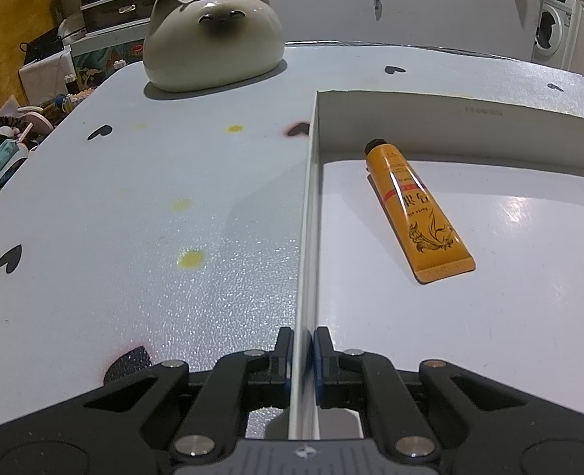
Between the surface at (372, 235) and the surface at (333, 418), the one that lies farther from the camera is the surface at (372, 235).
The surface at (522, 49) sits 100 cm from the camera.
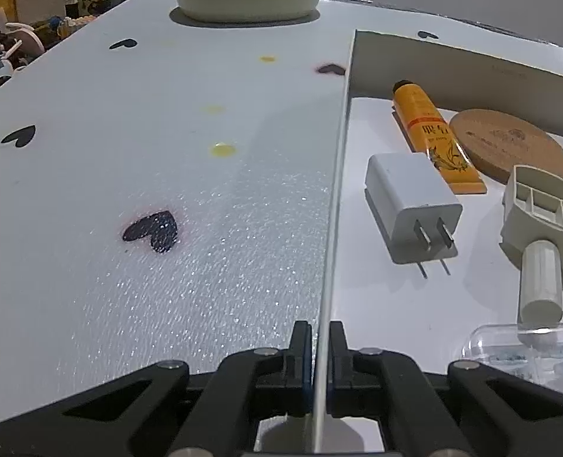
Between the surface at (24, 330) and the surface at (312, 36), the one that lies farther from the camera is the surface at (312, 36).
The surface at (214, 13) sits 45 cm from the camera.
